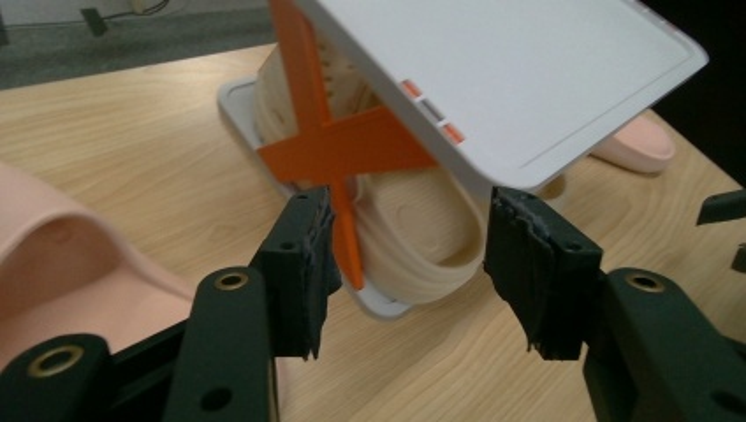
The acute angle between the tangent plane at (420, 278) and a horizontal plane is 71°.
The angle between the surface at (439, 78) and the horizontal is 2°.
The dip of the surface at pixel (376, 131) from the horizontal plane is 89°.
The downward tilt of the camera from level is 54°.
